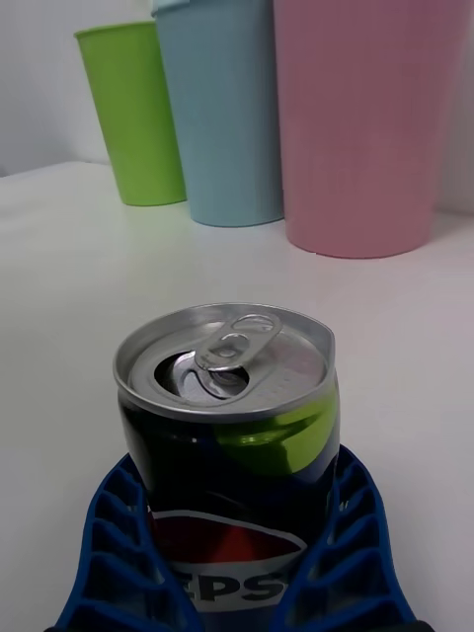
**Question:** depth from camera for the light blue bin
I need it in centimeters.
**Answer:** 39.9

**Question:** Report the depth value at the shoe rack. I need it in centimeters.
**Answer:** not visible

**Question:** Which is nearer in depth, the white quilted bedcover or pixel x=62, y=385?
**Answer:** white quilted bedcover not found

